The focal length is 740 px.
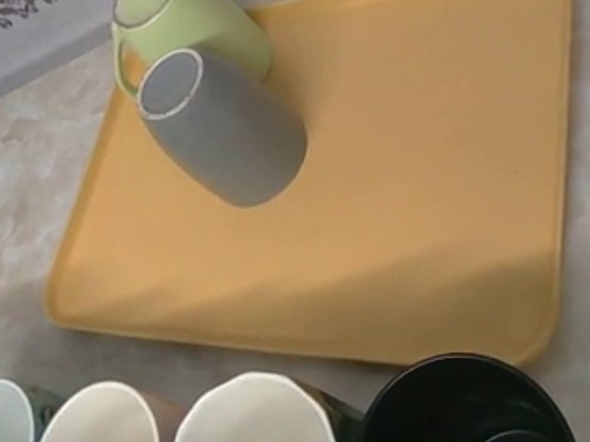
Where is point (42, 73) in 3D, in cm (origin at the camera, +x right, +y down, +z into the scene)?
(-25.2, -14.7, 72.3)

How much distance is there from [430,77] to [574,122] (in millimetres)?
101

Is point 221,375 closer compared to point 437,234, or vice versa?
point 437,234

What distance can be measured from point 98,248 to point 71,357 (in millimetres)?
82

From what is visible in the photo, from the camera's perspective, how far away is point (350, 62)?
51.7cm

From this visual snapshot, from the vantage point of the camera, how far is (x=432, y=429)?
1.102ft

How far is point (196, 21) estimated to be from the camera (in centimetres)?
49.5

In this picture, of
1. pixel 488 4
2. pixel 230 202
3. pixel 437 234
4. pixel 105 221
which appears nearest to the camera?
pixel 437 234

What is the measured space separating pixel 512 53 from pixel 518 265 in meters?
0.140

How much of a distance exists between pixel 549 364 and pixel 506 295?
0.136 feet

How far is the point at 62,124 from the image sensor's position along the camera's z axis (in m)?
0.667

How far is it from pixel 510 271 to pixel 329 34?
0.233 m

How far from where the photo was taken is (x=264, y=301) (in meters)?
0.478

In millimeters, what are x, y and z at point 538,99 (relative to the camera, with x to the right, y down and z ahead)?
(146, -72, 431)

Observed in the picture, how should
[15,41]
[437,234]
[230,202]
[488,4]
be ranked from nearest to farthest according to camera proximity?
[437,234], [488,4], [230,202], [15,41]

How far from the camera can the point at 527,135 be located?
426 millimetres

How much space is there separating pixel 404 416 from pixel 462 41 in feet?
0.860

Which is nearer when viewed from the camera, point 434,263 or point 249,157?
point 434,263

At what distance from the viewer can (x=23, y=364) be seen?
0.571 m

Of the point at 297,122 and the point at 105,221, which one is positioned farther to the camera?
the point at 105,221

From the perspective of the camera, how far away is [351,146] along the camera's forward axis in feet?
1.605

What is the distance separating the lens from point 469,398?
32.7 cm

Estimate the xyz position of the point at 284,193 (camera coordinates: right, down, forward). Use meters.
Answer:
(-0.007, -0.020, 0.503)
